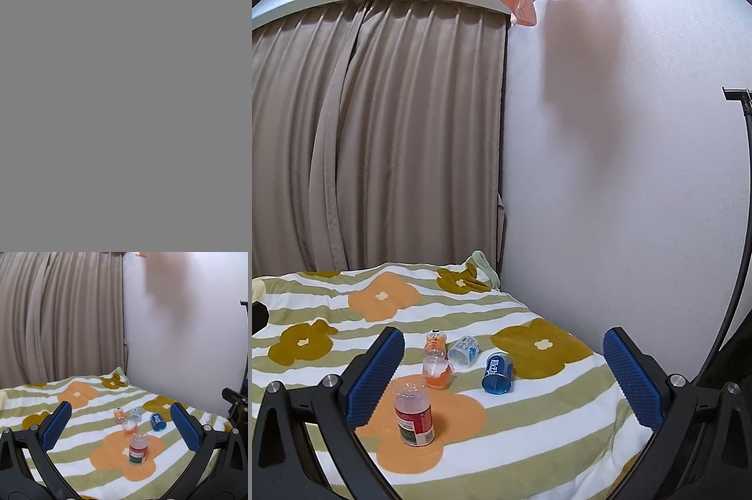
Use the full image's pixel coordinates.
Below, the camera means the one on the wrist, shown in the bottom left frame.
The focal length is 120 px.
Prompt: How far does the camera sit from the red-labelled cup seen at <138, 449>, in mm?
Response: about 331mm

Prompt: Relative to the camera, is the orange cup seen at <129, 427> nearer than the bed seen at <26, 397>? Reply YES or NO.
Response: YES

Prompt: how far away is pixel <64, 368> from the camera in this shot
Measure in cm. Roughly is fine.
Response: about 118cm

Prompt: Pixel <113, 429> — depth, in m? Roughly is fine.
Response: about 0.55m

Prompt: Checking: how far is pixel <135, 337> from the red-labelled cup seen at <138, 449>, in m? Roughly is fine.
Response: about 1.05m

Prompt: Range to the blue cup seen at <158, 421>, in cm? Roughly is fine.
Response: about 52cm

